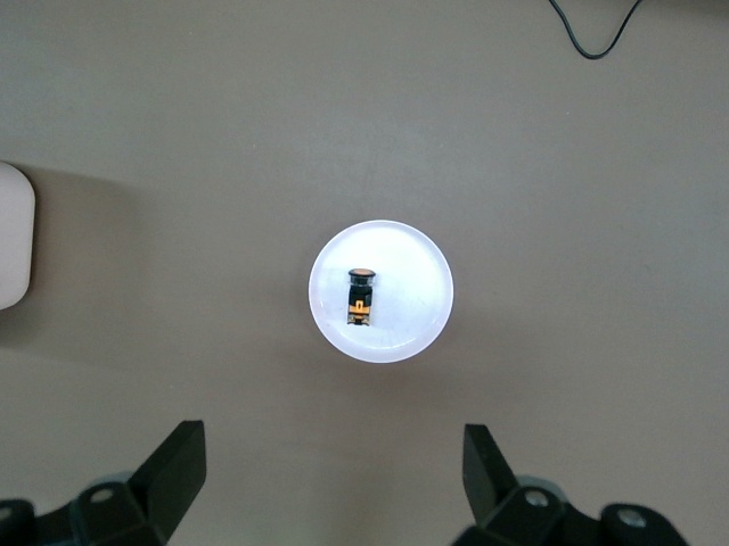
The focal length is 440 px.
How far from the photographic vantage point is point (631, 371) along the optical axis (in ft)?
1.90

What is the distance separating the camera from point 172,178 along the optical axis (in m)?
0.58

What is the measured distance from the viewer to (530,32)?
1.768 feet

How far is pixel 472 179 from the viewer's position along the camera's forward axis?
22.16 inches

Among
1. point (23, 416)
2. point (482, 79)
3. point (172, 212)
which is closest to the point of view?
point (482, 79)

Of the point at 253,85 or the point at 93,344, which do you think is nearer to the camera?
the point at 253,85

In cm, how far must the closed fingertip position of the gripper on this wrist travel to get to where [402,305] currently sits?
42.5

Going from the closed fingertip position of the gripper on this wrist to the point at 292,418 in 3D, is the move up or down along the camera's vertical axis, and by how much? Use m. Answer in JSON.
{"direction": "down", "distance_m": 0.140}

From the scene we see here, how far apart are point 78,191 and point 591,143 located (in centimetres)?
67.7

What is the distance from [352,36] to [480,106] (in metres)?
0.18

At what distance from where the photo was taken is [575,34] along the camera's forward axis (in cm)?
53.7

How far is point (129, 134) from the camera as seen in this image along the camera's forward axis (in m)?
0.58

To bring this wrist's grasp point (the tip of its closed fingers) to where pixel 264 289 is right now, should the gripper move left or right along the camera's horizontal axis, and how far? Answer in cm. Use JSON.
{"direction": "left", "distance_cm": 12.7}

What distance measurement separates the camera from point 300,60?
55.7 centimetres

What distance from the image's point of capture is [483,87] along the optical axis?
21.63 inches

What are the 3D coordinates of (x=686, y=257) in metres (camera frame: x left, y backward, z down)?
(-0.409, -0.560, -0.022)

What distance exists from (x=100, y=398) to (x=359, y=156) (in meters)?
0.50

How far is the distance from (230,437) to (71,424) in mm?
235

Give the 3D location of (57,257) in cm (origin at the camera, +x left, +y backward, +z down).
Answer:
(42.8, -60.3, -2.4)

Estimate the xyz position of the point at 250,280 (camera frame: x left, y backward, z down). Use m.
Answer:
(0.158, -0.593, 0.008)

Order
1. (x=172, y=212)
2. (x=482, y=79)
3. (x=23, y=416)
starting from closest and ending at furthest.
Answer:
(x=482, y=79) → (x=172, y=212) → (x=23, y=416)

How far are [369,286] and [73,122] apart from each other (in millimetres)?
451

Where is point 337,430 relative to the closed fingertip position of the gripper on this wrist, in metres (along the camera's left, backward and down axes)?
(0.030, -0.447, 0.157)

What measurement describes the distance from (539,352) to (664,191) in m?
0.26

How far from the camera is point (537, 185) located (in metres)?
0.56

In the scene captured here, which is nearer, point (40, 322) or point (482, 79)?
point (482, 79)
